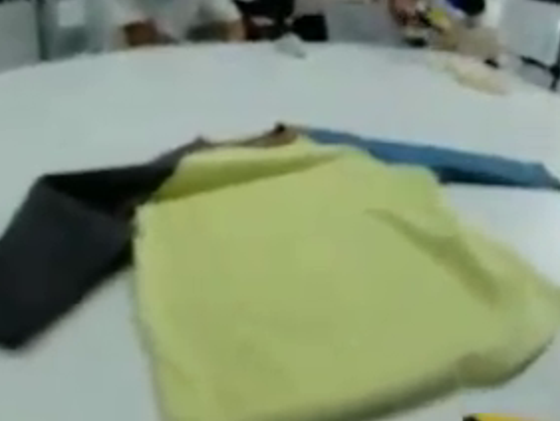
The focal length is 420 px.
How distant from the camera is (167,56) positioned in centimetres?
97.8

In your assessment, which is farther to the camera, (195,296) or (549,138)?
(549,138)

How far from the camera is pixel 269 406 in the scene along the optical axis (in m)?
0.21

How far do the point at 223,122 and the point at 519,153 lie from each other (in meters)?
0.53

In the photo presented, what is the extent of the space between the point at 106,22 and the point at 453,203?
122.7 cm

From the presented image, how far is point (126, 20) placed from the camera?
1.19 metres

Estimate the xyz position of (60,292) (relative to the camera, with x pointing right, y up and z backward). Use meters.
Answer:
(-0.149, -0.056, -0.257)

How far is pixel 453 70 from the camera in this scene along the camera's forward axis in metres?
1.35

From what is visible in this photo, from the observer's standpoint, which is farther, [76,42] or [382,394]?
[76,42]

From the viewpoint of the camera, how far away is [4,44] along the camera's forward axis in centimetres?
204.0

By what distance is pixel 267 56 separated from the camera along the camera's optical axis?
106.5cm

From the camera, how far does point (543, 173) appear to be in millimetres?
608

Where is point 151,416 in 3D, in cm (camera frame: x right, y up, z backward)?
(-6.7, -11.1, -20.2)

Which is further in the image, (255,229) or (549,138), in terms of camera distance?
(549,138)

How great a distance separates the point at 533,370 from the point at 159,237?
1.027 ft

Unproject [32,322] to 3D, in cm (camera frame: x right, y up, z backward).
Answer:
(-15.8, -7.2, -23.2)

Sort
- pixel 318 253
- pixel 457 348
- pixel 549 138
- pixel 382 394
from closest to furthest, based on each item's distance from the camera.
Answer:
pixel 382 394 → pixel 457 348 → pixel 318 253 → pixel 549 138

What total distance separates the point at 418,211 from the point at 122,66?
2.423 ft

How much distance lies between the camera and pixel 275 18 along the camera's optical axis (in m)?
2.55

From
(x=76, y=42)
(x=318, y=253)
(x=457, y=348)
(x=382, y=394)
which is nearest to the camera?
(x=382, y=394)

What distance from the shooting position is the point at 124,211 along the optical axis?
34.1 cm

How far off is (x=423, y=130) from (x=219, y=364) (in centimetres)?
58.2

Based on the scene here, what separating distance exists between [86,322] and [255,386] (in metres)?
0.12
